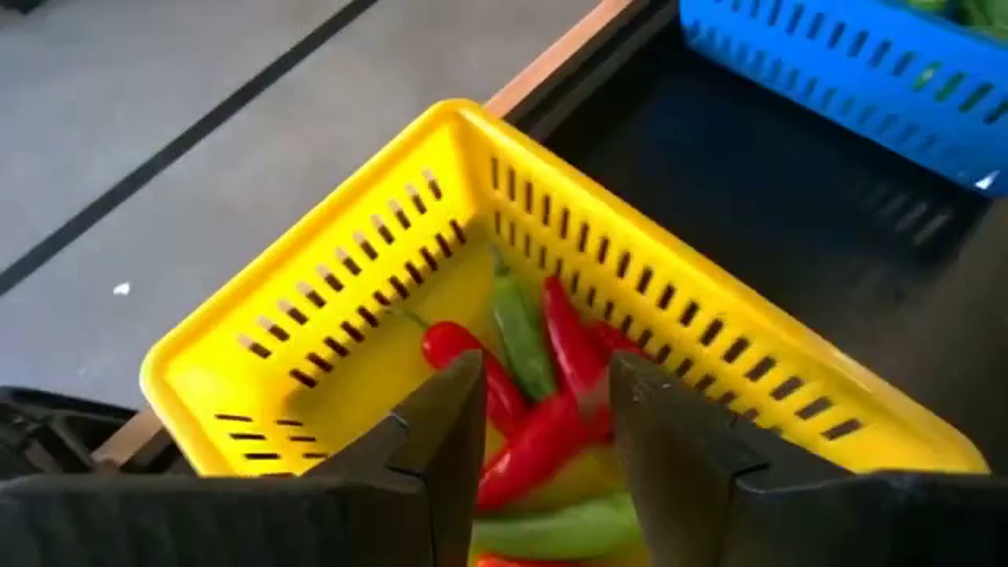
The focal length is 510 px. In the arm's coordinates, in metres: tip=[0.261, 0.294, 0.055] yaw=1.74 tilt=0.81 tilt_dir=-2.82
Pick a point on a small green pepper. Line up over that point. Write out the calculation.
Small green pepper: at (520, 329)
Spot straight below the gripper: (568, 419)
Gap right in the picture ≈ -0.013 m
Gap up in the picture ≈ 0.030 m
Picture right, in the arm's axes = (cos(yaw), sin(yaw)) = (cos(1.74), sin(1.74)) = (-0.168, 0.986)
Picture up, in the arm's axes = (-sin(yaw), cos(yaw)) = (-0.986, -0.168)
Move = gap right * picture right + gap up * picture up = -0.013 * (-0.168, 0.986) + 0.030 * (-0.986, -0.168) = (-0.027, -0.018) m
Target = tip + move = (0.261, 0.294) + (-0.027, -0.018) = (0.234, 0.276) m
Distance to move = sqrt((-0.027)^2 + (-0.018)^2) = 0.032 m
Lined up before the move (within 0.02 m)? 0.032 >= 0.02, so no
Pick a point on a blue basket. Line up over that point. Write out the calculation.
Blue basket: at (893, 71)
Spot straight below the gripper: (568, 419)
Gap right in the picture ≈ 0.108 m
Gap up in the picture ≈ 0.097 m
Picture right, in the arm's axes = (cos(yaw), sin(yaw)) = (cos(1.74), sin(1.74)) = (-0.168, 0.986)
Picture up, in the arm's axes = (-sin(yaw), cos(yaw)) = (-0.986, -0.168)
Move = gap right * picture right + gap up * picture up = 0.108 * (-0.168, 0.986) + 0.097 * (-0.986, -0.168) = (-0.114, 0.090) m
Target = tip + move = (0.261, 0.294) + (-0.114, 0.090) = (0.147, 0.384) m
Distance to move = sqrt((-0.114)^2 + 0.090^2) = 0.145 m
Lined up before the move (within 0.02 m)? 0.145 >= 0.02, so no
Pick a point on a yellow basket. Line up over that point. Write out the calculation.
Yellow basket: at (277, 372)
Spot straight below the gripper: (568, 419)
Gap right in the picture ≈ -0.086 m
Gap up in the picture ≈ 0.014 m
Picture right, in the arm's axes = (cos(yaw), sin(yaw)) = (cos(1.74), sin(1.74)) = (-0.168, 0.986)
Picture up, in the arm's axes = (-sin(yaw), cos(yaw)) = (-0.986, -0.168)
Move = gap right * picture right + gap up * picture up = -0.086 * (-0.168, 0.986) + 0.014 * (-0.986, -0.168) = (0.001, -0.087) m
Target = tip + move = (0.261, 0.294) + (0.001, -0.087) = (0.262, 0.207) m
Distance to move = sqrt(0.001^2 + (-0.087)^2) = 0.087 m
Lined up before the move (within 0.02 m)? 0.087 >= 0.02, so no
